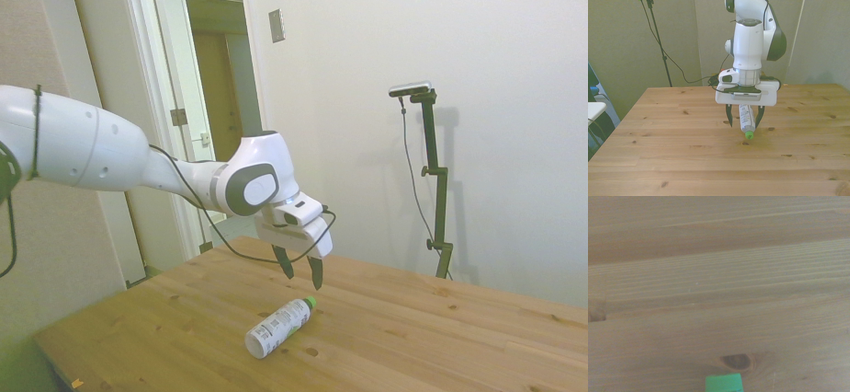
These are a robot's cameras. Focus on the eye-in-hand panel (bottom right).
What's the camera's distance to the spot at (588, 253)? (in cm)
25.4 cm or so.
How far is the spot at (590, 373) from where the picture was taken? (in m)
Close to 0.213 m.
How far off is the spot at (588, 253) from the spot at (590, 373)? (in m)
I get 0.118 m.
